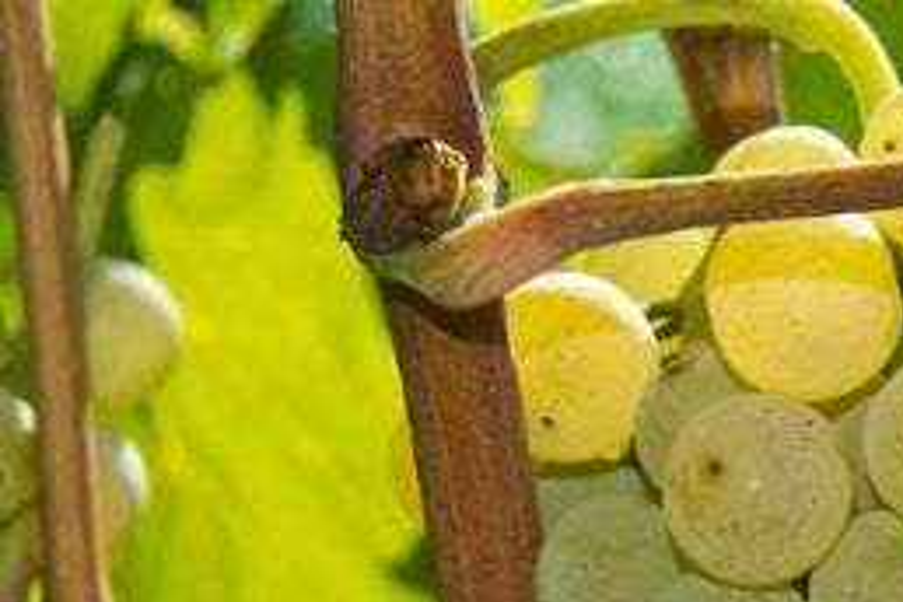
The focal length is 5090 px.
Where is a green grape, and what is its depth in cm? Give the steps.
Pixel: (579, 365)
Edge pixels: (565, 271), (589, 460)
Size in the image = sqrt((589 - 565)**2 + (460 - 271)**2) = 191 px
True size ~ 1.6 cm
Distance from the camera = focal length * true size / size in the image = 5090 * 1.6 / 191 = 42.6 cm
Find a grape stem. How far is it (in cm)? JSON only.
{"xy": [862, 183], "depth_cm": 37.3}
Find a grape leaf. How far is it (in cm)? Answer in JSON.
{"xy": [260, 446], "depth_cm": 59.8}
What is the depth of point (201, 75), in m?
0.583
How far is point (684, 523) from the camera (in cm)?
41.1
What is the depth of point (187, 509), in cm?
60.0
